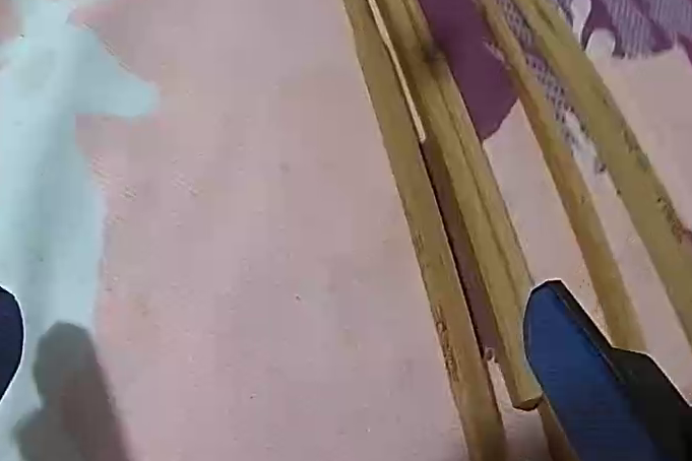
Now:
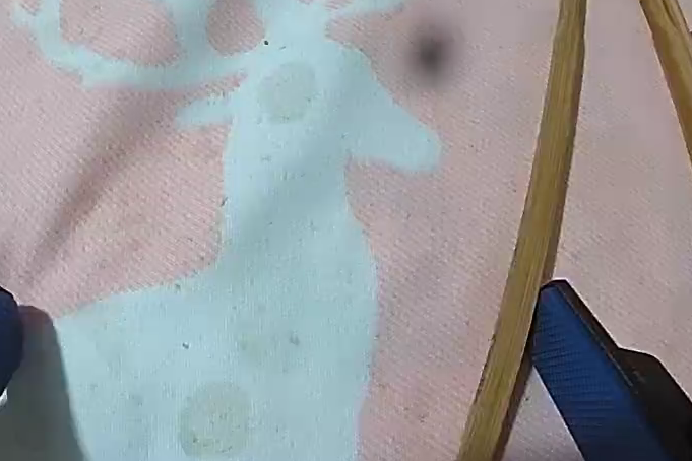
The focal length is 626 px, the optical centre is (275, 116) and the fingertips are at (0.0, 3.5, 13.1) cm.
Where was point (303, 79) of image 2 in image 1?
[47, 59]
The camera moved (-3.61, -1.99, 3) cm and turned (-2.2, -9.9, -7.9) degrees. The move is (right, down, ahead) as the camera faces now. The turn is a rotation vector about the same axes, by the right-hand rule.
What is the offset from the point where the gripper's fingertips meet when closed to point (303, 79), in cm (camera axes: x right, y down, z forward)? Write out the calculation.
Match in image 1: (47, 59)
Lens distortion: too large to triangulate
Estimated depth ~ 13.9 cm
Right of the camera = (x - centre x) * depth / focal length = (303 - 275) * 13.9 / 626 = 0.6 cm
Down from the camera = (y - centre y) * depth / focal length = (79 - 116) * 13.9 / 626 = -0.8 cm
Offset = (right, down, depth) - fingertips = (0.6, -0.8, 13.9) - (0.0, 3.5, 13.1) = (0.6, -4.3, 0.8) cm
Between the fingers? no
